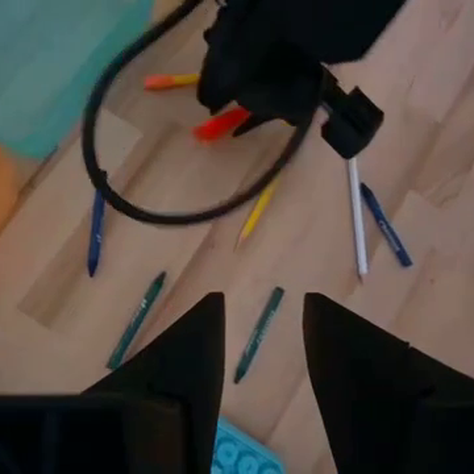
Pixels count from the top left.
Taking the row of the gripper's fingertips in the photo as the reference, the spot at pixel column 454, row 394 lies below it.
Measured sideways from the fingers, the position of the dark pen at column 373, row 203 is 121 millimetres to the right.
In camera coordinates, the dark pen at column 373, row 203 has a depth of 396 millimetres.
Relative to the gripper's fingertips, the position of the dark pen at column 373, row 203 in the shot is higher.
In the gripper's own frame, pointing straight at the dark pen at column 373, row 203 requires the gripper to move down.
